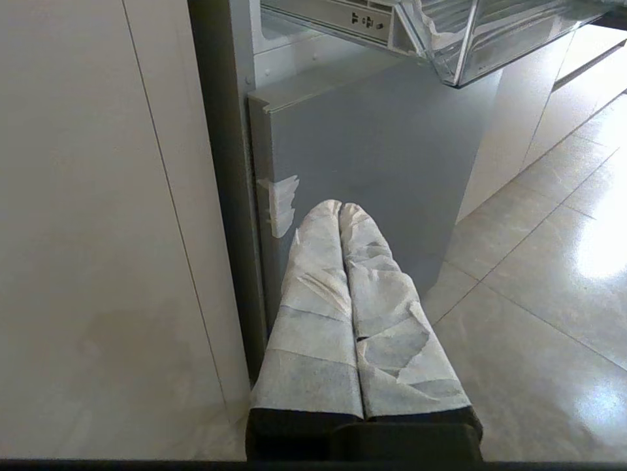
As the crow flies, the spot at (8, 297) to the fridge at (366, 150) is 54.9 cm.
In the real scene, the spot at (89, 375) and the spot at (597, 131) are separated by 239.5 cm, point to point.
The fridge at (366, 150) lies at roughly 71.1 cm from the camera.
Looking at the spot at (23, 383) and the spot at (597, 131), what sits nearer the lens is the spot at (23, 383).
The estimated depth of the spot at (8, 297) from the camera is 49.7 cm.
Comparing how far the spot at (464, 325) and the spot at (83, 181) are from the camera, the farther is the spot at (464, 325).
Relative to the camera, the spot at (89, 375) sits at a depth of 64.9 cm.
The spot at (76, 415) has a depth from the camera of 67.1 cm.
